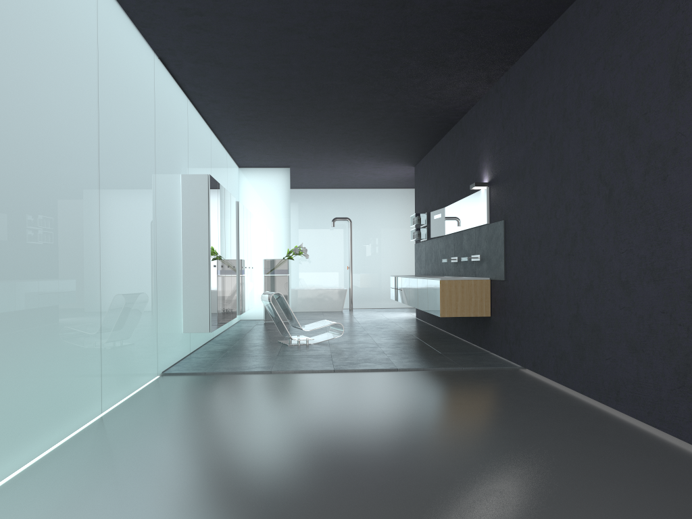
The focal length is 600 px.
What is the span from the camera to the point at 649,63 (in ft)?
14.8

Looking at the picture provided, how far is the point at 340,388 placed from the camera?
6.26m

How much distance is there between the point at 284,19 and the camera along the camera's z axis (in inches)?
242

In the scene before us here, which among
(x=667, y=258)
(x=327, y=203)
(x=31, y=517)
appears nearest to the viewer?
(x=31, y=517)

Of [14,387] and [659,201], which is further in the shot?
[659,201]

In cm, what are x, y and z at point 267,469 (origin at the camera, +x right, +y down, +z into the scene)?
(-48, 122, 372)

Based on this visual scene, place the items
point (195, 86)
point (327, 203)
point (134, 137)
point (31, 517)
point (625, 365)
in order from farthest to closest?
point (327, 203), point (195, 86), point (134, 137), point (625, 365), point (31, 517)

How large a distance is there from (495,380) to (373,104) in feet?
15.8

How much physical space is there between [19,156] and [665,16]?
4.52m

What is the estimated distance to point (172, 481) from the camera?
139 inches

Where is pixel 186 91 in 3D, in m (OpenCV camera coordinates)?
(-2.28, -2.59, 8.56)

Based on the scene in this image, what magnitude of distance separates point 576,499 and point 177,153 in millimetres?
6696

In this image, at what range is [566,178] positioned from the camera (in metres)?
6.01

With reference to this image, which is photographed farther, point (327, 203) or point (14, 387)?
point (327, 203)

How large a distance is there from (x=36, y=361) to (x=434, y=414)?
3080 mm

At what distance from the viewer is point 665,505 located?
10.1 ft

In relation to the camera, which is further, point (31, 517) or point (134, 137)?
point (134, 137)

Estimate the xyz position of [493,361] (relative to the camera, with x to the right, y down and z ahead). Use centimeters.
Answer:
(194, 117, 788)

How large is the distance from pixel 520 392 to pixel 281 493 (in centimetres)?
335

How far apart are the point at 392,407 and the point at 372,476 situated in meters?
1.80

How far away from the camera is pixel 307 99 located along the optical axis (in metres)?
9.02

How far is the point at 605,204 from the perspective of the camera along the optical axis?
5211 millimetres

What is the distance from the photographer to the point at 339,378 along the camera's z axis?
680 centimetres
